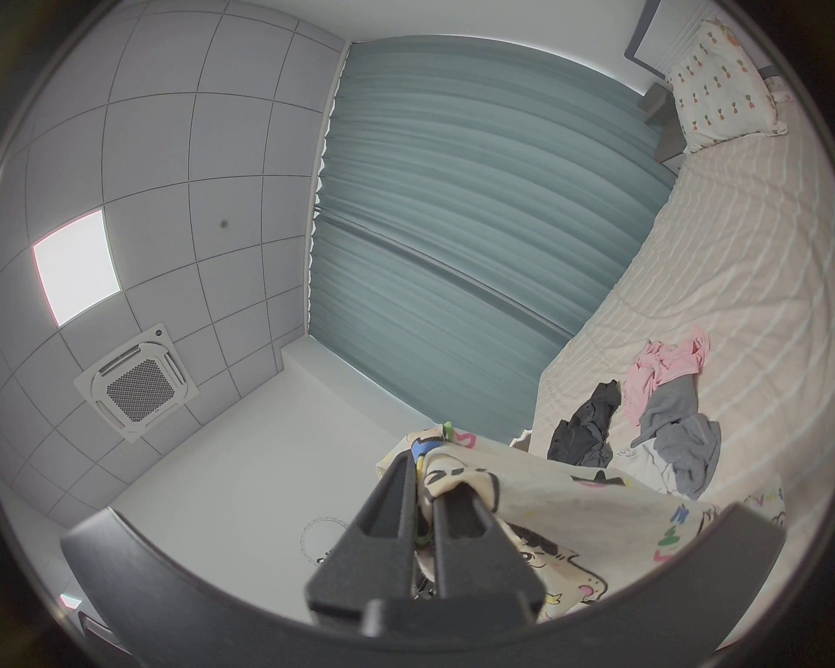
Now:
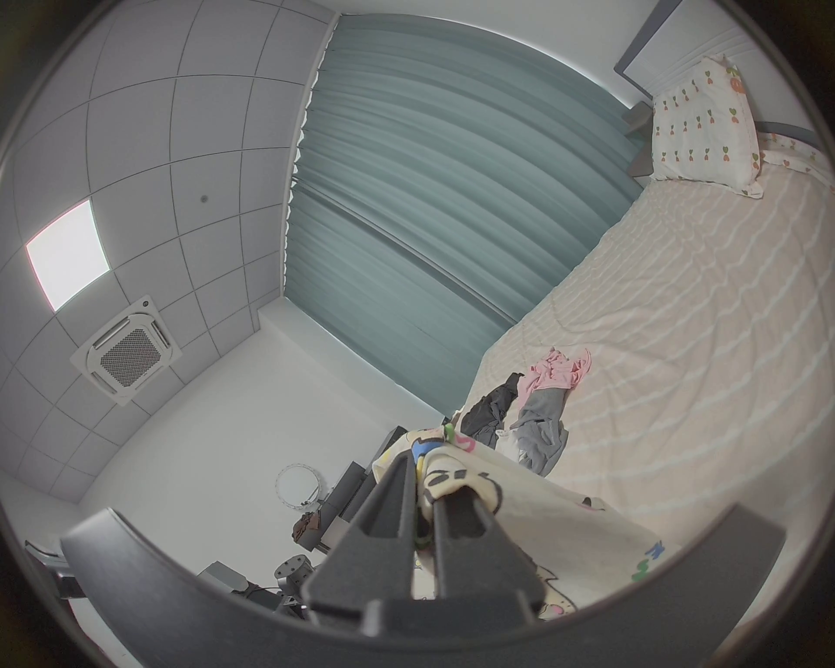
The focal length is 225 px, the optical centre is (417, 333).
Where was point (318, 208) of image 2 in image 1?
[344, 236]
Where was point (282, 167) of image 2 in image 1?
[304, 196]
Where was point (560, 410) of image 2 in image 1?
[695, 401]
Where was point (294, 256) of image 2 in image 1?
[319, 290]
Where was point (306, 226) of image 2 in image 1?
[331, 256]
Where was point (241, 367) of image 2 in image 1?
[262, 409]
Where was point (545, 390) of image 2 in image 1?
[673, 382]
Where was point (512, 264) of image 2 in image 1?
[562, 269]
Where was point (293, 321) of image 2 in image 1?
[319, 360]
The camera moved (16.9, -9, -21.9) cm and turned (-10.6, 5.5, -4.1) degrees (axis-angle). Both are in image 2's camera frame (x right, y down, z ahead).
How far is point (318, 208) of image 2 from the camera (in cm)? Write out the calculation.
In image 1: (344, 236)
Lens distortion: too large to triangulate
Estimated depth ≈ 191.1 cm
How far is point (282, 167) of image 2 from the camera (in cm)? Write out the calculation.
In image 1: (304, 196)
Lens distortion: too large to triangulate
Estimated depth ≈ 166.4 cm
